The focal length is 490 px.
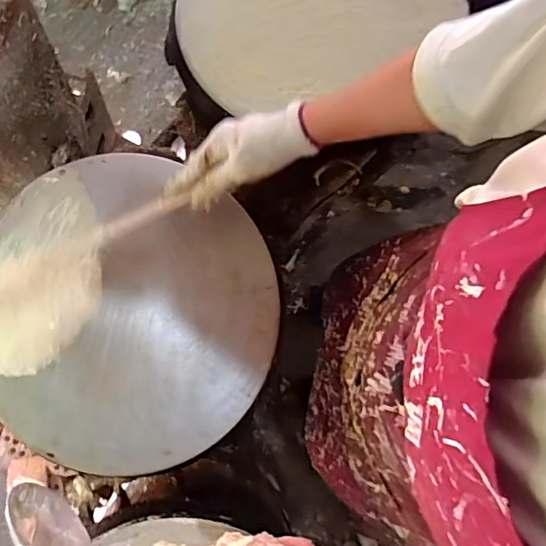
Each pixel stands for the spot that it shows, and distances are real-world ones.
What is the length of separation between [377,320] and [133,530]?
0.361m

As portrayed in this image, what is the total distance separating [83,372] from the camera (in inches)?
22.19

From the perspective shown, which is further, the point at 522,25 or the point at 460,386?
the point at 522,25

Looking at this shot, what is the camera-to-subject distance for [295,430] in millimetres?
1411

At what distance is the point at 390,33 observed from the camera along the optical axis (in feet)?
2.331

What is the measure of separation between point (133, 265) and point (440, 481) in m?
0.390

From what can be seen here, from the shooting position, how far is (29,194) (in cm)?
57.7

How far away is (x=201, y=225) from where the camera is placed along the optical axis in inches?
23.48

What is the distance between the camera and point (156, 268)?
588 mm

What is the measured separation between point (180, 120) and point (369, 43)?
284 millimetres

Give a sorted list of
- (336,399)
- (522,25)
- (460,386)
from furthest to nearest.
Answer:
(336,399), (522,25), (460,386)

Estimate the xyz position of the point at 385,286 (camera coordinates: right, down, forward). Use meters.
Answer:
(0.126, 0.012, 0.665)

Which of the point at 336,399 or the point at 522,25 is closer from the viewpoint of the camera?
the point at 522,25

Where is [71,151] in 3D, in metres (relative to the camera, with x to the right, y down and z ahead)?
(-0.402, -0.242, 0.879)

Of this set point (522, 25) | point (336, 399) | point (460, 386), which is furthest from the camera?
point (336, 399)

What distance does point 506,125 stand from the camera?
0.445 m

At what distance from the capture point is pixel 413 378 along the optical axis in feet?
1.309

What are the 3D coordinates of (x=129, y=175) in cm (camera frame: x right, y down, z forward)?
(-19.2, -12.8, 60.2)

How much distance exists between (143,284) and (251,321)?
13.9 centimetres

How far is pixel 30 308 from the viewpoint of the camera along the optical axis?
0.540m

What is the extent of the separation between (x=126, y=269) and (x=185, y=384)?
155 millimetres

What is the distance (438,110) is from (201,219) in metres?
0.274
